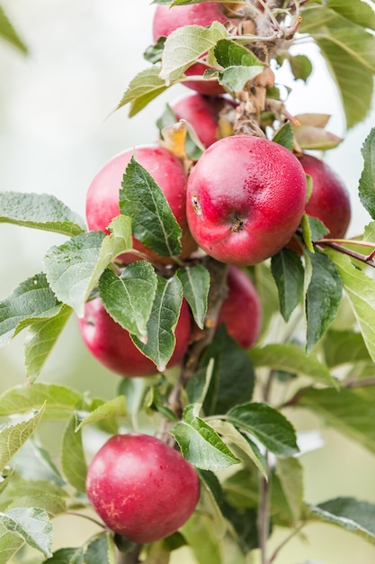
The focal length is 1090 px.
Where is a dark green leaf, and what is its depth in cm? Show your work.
Pixel: (149, 212)
Endpoints: (127, 167), (171, 256)
Apparent span = sqrt((171 - 127)^2 + (256 - 167)^2) = 99 px
True span ≈ 5.8 cm
Depth = focal length * true span / apparent span = 1090 * 5.8 / 99 = 63.9 cm
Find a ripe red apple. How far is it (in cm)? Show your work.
Pixel: (245, 199)
Endpoints: (222, 261), (266, 139)
Apparent span = sqrt((266 - 222)^2 + (261 - 139)^2) = 130 px
True span ≈ 7.3 cm
Depth = focal length * true span / apparent span = 1090 * 7.3 / 130 = 61.2 cm
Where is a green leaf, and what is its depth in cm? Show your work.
Pixel: (321, 296)
Endpoints: (310, 350), (325, 255)
Apparent span = sqrt((325 - 310)^2 + (350 - 255)^2) = 96 px
True span ≈ 5.7 cm
Depth = focal length * true span / apparent span = 1090 * 5.7 / 96 = 64.7 cm
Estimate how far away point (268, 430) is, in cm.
67.3
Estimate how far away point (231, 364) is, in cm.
74.0
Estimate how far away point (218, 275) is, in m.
0.714
